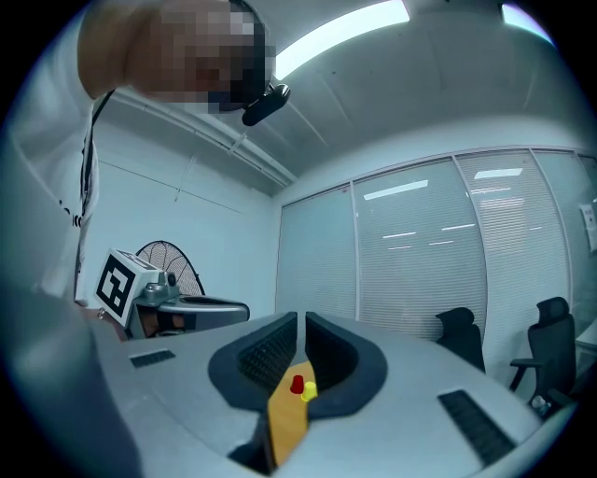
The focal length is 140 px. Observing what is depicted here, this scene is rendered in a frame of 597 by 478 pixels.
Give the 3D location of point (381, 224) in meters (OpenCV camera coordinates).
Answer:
(0.751, -0.157, 1.178)

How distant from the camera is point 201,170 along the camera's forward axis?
1.46m

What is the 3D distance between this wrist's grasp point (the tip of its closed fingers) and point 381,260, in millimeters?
1252

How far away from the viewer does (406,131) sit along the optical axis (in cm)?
110.7

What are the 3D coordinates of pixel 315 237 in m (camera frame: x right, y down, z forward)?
(0.184, -0.047, 1.619)

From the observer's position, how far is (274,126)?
189.3 cm

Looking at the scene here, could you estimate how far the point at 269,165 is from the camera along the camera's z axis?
1789mm

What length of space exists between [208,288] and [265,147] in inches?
90.27

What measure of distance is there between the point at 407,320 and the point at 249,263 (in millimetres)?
1806

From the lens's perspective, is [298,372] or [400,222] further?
[400,222]

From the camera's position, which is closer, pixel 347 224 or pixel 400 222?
pixel 400 222

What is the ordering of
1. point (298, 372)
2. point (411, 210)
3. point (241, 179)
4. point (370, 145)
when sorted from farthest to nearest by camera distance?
1. point (241, 179)
2. point (370, 145)
3. point (411, 210)
4. point (298, 372)

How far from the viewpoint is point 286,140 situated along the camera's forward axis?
1.94 meters

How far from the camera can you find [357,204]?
1.36 m

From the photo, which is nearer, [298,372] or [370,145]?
[298,372]

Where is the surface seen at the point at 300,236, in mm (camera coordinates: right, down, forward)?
(12, -63, 1764)

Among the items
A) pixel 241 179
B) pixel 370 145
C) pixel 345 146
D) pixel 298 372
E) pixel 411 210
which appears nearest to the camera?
pixel 298 372

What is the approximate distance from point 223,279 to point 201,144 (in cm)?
181.9

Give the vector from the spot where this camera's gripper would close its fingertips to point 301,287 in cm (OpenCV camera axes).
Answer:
(2.9, 47.6, 148.9)

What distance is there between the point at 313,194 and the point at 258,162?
0.86 meters

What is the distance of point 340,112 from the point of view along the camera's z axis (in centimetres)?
158.6

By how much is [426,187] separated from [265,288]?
2.17 meters

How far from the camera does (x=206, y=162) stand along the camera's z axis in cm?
151.0

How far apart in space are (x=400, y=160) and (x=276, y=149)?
6.273 feet

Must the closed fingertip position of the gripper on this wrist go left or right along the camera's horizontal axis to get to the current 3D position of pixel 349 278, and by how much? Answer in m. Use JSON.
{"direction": "right", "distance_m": 0.477}

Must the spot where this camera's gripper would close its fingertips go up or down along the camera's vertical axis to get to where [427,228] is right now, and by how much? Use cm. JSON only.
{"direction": "up", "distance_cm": 16.4}

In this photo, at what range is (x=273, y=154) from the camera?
87.99 inches
